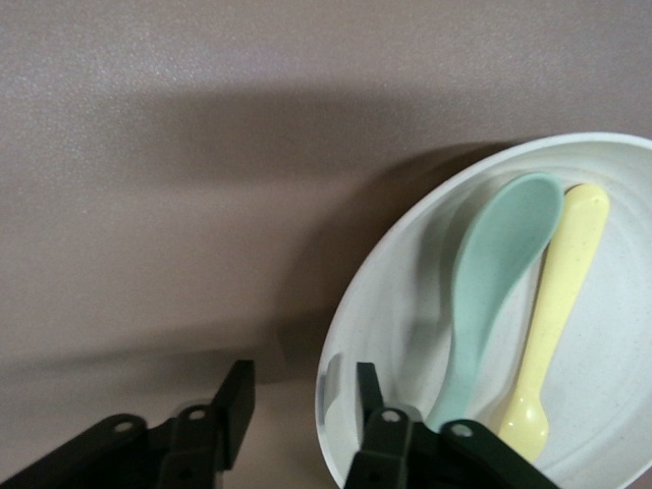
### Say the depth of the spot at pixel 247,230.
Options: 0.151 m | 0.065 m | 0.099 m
0.151 m

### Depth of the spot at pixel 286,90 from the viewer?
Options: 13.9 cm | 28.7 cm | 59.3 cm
13.9 cm

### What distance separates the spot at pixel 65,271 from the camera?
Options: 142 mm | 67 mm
142 mm

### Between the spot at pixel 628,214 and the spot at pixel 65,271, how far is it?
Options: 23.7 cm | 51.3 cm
23.7 cm

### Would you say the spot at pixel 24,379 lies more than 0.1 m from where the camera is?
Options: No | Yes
Yes

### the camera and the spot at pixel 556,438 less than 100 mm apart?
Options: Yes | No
No

